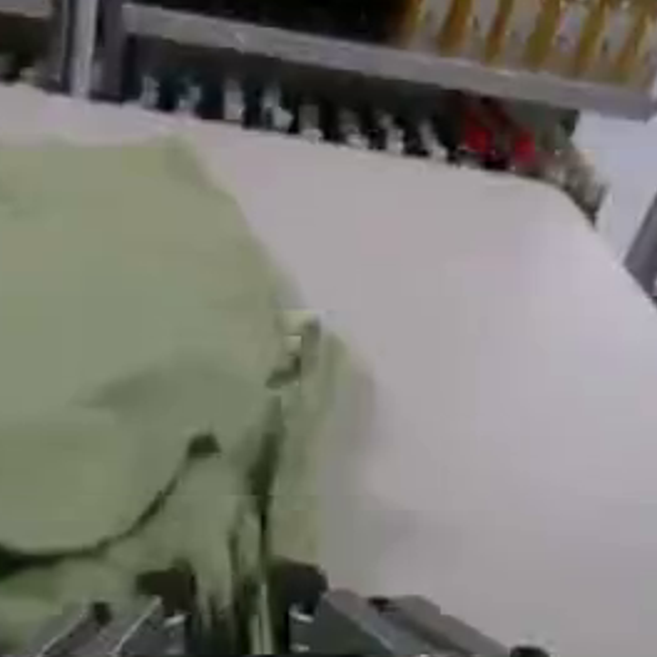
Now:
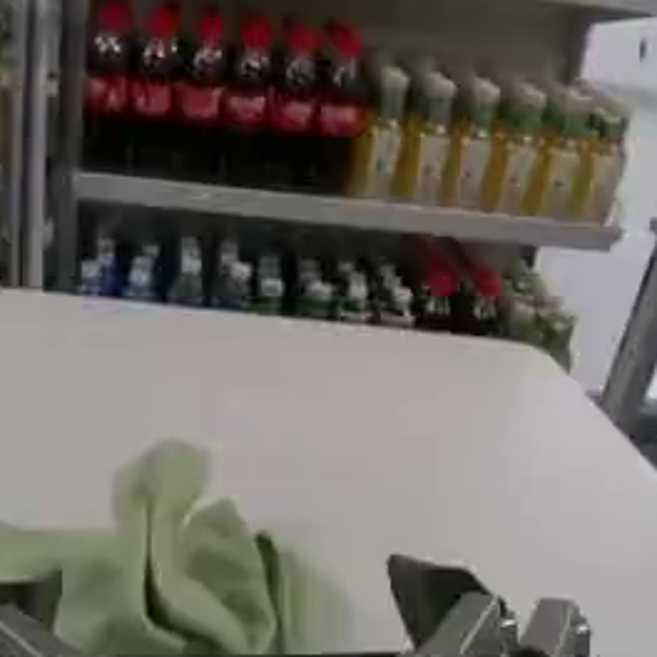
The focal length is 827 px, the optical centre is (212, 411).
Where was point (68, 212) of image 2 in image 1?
[115, 45]
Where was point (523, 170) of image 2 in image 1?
[574, 29]
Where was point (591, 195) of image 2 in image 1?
[638, 60]
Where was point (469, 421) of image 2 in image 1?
[484, 240]
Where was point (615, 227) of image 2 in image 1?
out of view
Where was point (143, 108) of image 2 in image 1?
out of view
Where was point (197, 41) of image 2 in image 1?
out of view
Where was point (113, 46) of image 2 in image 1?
out of view
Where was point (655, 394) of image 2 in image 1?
out of view
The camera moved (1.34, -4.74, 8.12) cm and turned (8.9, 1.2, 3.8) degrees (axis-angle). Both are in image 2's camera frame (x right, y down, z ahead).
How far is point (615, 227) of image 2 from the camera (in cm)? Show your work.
Same point in image 1: out of view, so can't triangulate
Estimated depth ~ 131.3 cm
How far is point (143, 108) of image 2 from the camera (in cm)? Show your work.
Same point in image 1: out of view, so can't triangulate
Estimated depth ~ 123.6 cm
